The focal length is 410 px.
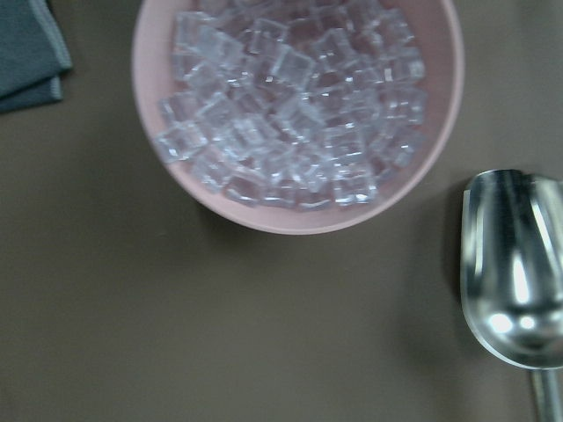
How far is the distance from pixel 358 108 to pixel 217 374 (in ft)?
0.879

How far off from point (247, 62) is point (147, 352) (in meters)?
0.278

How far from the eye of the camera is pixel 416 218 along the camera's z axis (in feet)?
1.123

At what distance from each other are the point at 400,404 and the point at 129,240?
0.942 ft

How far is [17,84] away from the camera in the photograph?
1.201 ft

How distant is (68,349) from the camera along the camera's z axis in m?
0.394

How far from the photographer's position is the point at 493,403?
0.354m

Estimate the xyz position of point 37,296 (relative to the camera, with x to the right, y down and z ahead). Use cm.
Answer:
(-23.7, 8.4, 39.2)

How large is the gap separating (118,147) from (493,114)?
32.3 cm

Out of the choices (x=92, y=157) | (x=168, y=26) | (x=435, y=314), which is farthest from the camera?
(x=92, y=157)

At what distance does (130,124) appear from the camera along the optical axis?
1.198 ft

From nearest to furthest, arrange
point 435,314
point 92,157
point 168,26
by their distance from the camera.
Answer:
1. point 168,26
2. point 435,314
3. point 92,157

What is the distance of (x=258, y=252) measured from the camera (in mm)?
363

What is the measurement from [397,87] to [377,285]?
16.5 centimetres

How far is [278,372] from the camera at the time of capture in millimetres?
372

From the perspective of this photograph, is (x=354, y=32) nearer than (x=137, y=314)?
Yes

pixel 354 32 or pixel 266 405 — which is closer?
pixel 354 32

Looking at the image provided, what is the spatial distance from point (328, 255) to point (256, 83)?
6.15 inches

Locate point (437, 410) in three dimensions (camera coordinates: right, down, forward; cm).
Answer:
(13.7, 17.8, 35.9)

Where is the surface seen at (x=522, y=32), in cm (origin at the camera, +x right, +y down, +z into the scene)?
(19.2, -14.2, 32.3)

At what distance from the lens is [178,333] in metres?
0.379

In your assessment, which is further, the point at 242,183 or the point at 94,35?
the point at 94,35

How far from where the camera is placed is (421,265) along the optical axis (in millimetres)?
346
